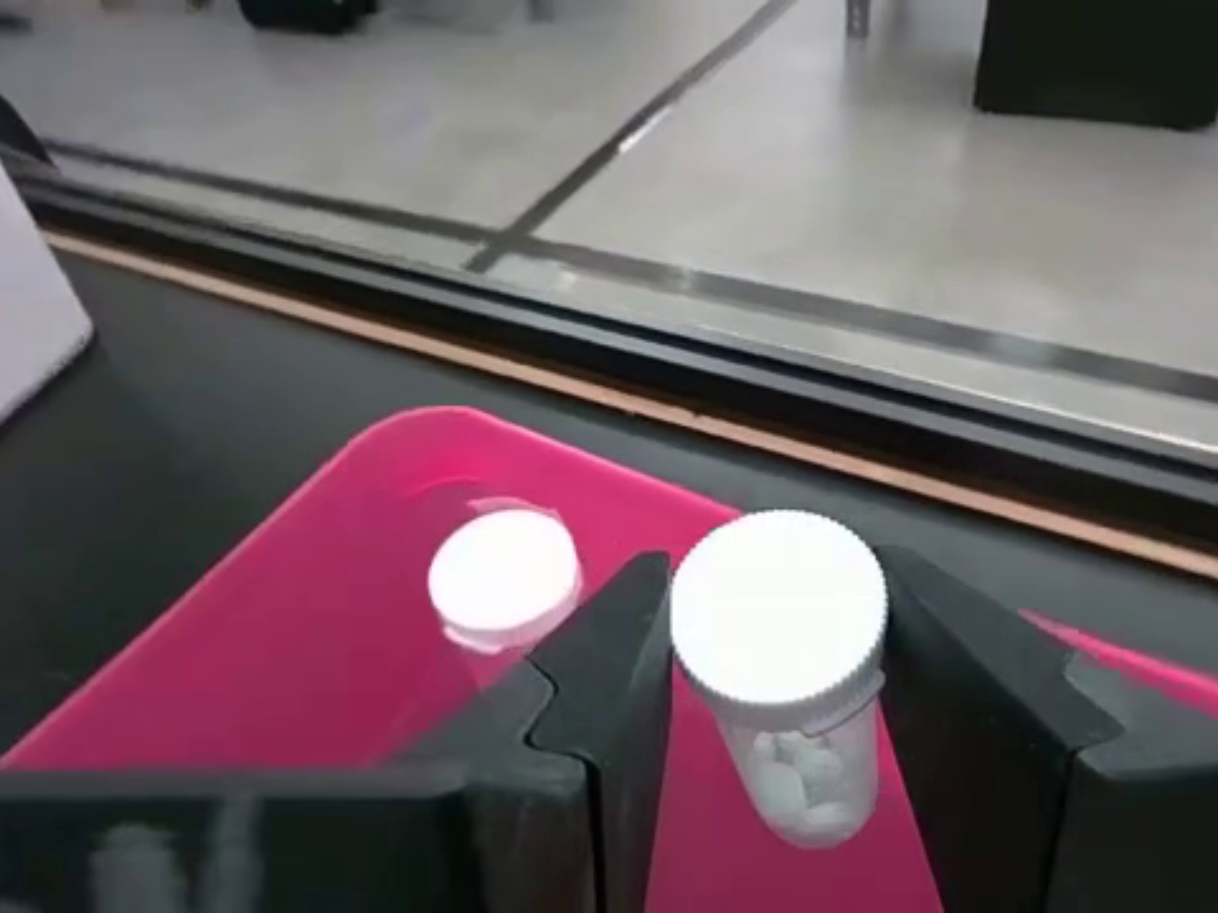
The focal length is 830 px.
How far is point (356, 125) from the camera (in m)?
2.533
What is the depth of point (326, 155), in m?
2.399
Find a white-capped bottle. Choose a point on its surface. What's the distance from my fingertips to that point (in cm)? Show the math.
Where the fingertips would meet: at (789, 590), depth ≈ 10.9 cm
White-capped bottle: at (782, 622), depth ≈ 9.3 cm
Forward = object depth - fingertip depth = 9.3 - 10.9 = -1.6 cm
Right of the fingertips ≈ -0.2 cm
Down from the fingertips ≈ 0.1 cm
Total distance = √(forward² + right² + down²) = √((-1.6)² + (-0.2)² + 0.1²) = 1.6 cm
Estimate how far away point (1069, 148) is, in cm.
205.4
